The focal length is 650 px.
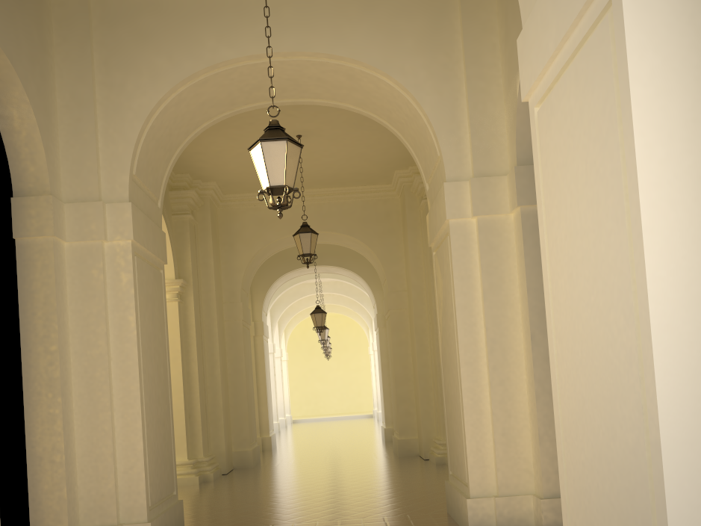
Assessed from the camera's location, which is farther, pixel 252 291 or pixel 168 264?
pixel 252 291

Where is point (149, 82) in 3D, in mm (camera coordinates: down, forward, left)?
(-2017, 7835, 2282)

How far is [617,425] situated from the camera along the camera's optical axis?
3.21m

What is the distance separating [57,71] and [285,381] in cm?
2995

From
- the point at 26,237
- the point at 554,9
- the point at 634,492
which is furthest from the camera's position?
the point at 26,237

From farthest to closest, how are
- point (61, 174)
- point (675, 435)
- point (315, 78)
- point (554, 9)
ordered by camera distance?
point (315, 78) → point (61, 174) → point (554, 9) → point (675, 435)

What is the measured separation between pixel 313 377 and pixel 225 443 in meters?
27.7

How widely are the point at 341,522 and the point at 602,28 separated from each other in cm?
666

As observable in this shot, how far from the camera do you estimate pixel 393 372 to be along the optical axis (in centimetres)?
1580

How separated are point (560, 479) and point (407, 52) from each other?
5463mm

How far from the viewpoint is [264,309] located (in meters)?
20.9

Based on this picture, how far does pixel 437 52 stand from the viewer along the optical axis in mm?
7967

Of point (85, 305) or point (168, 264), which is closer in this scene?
point (85, 305)

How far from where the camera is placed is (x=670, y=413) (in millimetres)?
2801

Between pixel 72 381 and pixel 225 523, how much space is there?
3.04m

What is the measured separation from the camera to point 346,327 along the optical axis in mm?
42511

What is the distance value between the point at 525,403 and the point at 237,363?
9.74m

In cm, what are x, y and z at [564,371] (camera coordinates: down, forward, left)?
(66, 395, -131)

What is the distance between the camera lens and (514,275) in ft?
24.3

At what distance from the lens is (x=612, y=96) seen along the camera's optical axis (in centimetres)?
326

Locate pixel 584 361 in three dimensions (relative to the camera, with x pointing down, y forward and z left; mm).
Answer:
(553, 3631, -1318)

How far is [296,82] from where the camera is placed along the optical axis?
868 centimetres

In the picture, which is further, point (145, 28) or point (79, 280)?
point (145, 28)
